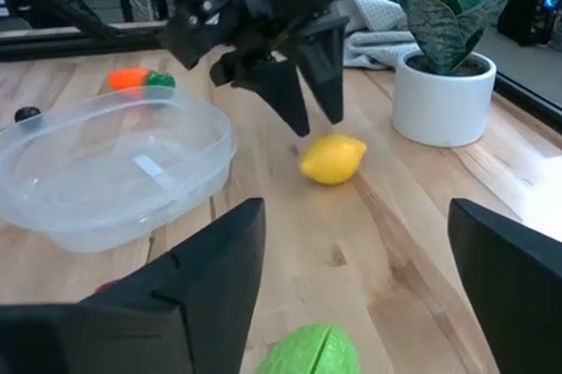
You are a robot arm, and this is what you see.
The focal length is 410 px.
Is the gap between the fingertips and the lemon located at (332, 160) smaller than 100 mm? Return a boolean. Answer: false
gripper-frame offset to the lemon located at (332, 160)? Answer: 9 mm left; 75 mm down; 217 mm forward
